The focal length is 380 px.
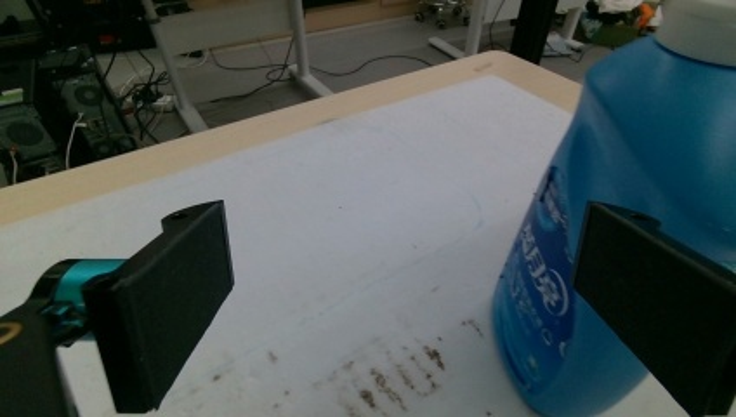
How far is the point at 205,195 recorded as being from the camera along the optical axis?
12.77 inches

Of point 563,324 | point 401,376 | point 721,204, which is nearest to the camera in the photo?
point 721,204

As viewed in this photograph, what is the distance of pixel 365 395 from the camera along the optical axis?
205 millimetres

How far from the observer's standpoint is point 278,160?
36.2 centimetres

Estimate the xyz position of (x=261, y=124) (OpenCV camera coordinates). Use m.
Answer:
(-0.127, -0.100, 0.448)

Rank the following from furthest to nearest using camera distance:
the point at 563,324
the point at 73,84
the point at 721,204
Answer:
the point at 73,84
the point at 563,324
the point at 721,204

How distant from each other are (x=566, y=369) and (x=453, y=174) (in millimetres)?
209

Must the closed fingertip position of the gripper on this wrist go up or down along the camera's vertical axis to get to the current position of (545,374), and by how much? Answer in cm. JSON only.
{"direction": "down", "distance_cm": 7.1}

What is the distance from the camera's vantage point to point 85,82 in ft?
4.14

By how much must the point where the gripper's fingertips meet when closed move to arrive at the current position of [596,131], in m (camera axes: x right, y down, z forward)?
(0.069, -0.034, 0.016)

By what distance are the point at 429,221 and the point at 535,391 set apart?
0.474ft

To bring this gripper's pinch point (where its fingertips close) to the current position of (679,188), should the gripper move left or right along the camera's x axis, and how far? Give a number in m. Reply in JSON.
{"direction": "right", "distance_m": 0.076}

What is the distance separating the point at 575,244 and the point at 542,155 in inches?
10.03

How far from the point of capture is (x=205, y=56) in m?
2.10

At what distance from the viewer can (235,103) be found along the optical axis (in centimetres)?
173.0

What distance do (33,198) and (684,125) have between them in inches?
18.50

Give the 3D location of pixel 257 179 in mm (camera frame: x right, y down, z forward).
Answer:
(-100, -26, 340)

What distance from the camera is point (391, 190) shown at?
0.33m

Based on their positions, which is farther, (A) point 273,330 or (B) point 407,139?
(B) point 407,139

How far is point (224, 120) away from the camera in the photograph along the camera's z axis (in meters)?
1.62

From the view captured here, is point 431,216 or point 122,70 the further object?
point 122,70

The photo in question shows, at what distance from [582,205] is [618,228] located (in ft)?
0.19

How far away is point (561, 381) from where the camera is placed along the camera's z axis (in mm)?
169

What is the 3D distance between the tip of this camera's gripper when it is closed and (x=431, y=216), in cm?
19.8

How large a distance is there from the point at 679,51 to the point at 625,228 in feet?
0.22

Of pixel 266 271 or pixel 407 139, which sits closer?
pixel 266 271

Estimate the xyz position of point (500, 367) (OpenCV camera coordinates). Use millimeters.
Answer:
(76, 91, 216)
